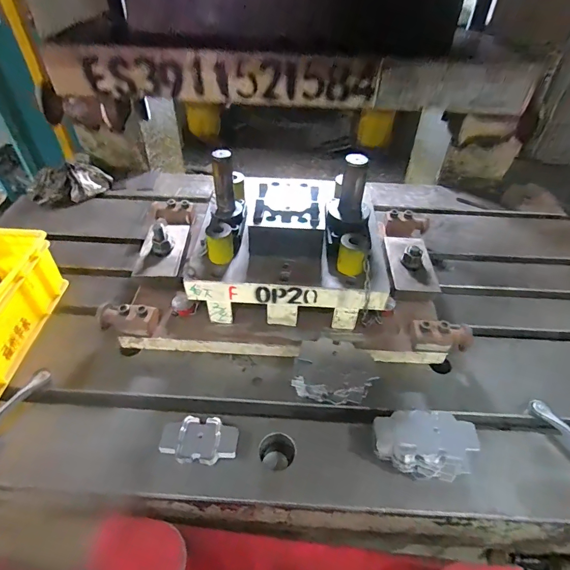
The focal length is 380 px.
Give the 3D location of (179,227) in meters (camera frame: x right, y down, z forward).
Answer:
(-0.215, -0.117, 0.785)

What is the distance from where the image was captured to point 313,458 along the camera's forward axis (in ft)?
1.80

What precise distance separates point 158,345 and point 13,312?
23.5cm

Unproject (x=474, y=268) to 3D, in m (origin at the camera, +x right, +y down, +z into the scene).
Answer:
(0.427, -0.036, 0.867)

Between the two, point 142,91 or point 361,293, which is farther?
point 361,293

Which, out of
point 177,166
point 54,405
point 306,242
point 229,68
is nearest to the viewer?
point 229,68

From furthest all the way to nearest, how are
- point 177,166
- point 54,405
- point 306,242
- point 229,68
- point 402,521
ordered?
point 177,166, point 306,242, point 54,405, point 402,521, point 229,68

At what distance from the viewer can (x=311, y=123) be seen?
1970mm

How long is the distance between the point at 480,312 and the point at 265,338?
48.0 centimetres

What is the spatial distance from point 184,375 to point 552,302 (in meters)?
0.87

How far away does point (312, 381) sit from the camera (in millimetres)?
587

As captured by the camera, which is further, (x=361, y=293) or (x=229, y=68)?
(x=361, y=293)

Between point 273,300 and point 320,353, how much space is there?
114 millimetres

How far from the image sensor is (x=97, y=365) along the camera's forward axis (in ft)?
2.11

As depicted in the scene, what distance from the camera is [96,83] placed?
0.41 metres

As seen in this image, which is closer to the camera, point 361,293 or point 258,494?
point 258,494

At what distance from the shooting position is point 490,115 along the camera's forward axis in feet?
1.39

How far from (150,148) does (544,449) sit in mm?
1153

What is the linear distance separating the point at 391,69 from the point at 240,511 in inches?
22.35

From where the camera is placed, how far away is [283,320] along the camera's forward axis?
0.65 meters

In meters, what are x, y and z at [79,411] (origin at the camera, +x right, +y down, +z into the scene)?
(-0.315, 0.194, 0.588)

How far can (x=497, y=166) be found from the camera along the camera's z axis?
1117mm

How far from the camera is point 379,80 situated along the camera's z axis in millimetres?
395
